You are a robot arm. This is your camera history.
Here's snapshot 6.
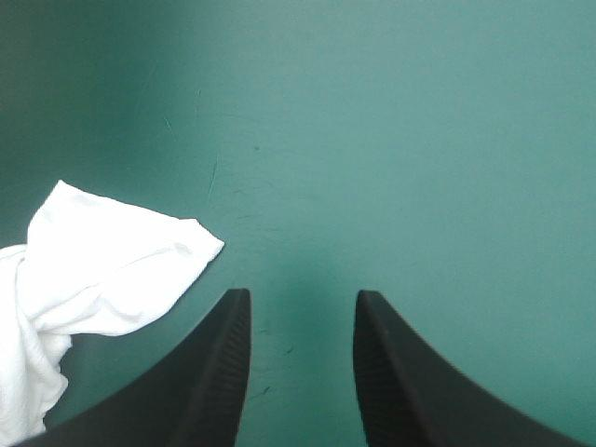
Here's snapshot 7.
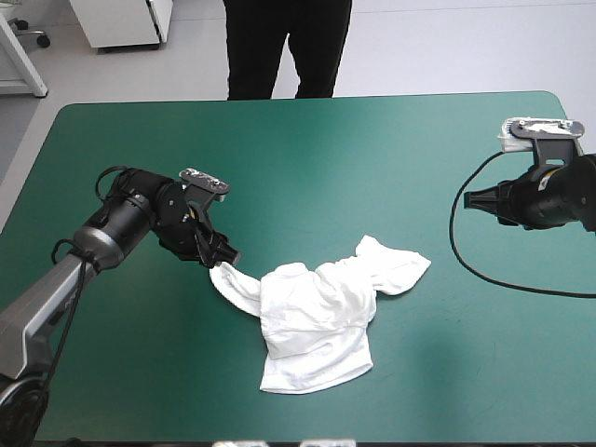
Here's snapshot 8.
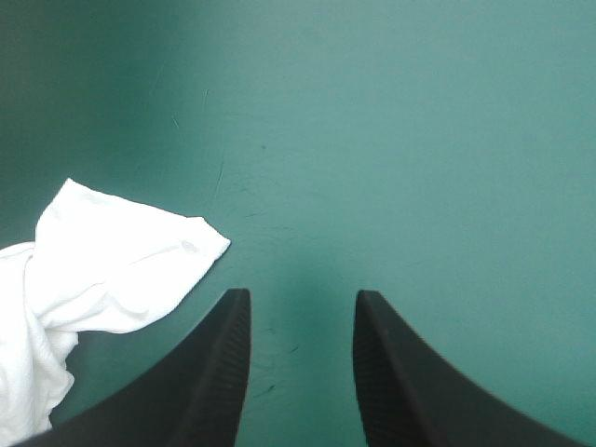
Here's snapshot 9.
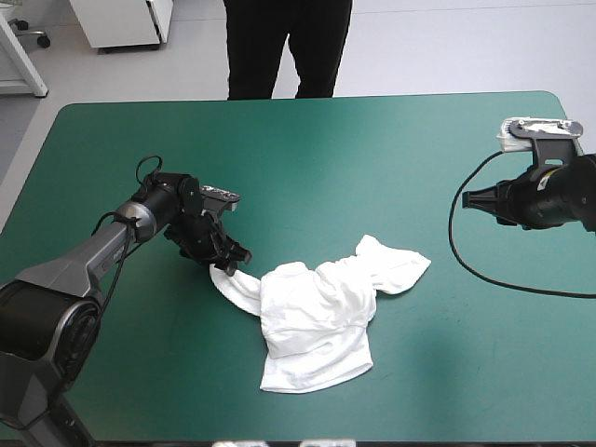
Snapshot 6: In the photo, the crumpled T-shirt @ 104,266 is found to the left of the gripper.
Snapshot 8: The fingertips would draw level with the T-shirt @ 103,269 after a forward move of 0.205 m.
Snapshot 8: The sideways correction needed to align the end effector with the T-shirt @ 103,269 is 0.148 m to the left.
